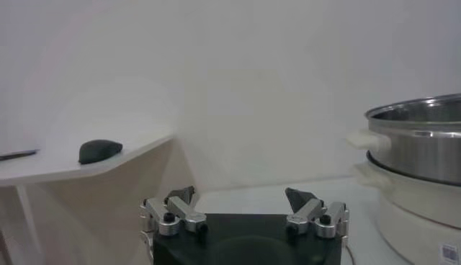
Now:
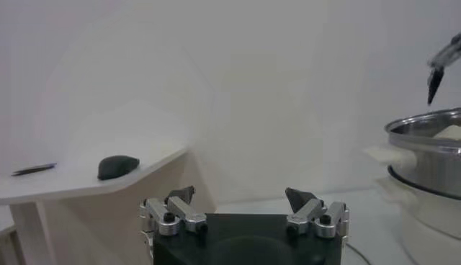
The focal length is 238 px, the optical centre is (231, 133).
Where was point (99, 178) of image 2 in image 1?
[80, 162]
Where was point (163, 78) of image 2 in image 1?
[149, 63]
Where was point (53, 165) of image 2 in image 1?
[35, 151]
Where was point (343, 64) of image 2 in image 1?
[330, 52]
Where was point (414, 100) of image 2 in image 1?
[397, 89]
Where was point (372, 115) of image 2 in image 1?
[356, 104]
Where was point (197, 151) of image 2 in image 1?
[182, 138]
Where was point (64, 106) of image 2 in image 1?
[45, 89]
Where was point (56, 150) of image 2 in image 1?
[37, 136]
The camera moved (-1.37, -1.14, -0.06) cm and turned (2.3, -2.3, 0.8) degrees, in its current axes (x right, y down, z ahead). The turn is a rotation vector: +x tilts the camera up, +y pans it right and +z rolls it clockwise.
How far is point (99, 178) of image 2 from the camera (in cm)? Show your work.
In image 1: (80, 162)
Lens distortion: small
Without the rotation = (80, 162) rotated by (-2.3, 2.3, -0.8) degrees = (93, 173)
Parallax in x = 93 − 99 = -6 px, too small to triangulate
Depth ≈ 49.0 cm
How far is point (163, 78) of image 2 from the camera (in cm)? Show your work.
In image 1: (149, 63)
Lens distortion: small
Without the rotation = (149, 63) rotated by (-2.3, 2.3, -0.8) degrees = (159, 75)
Parallax in x = 159 − 163 = -4 px, too small to triangulate
Depth ≈ 74.5 cm
